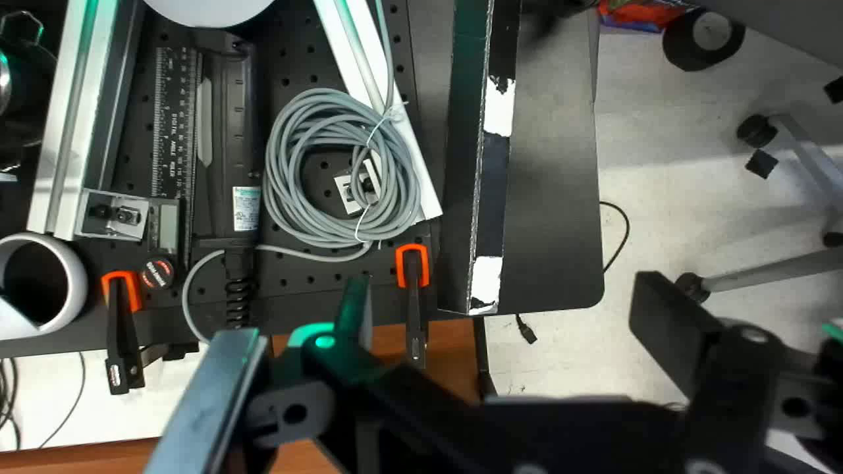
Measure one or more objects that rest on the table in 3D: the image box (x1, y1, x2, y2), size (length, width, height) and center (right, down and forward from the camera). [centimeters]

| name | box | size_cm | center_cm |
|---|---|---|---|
| black soldering iron | [194, 30, 263, 329] | [25.0, 5.5, 3.2] | [-16.7, -4.8, 42.9] |
| small metal bracket | [74, 189, 150, 242] | [5.5, 4.0, 2.4] | [-27.1, -1.9, 43.2] |

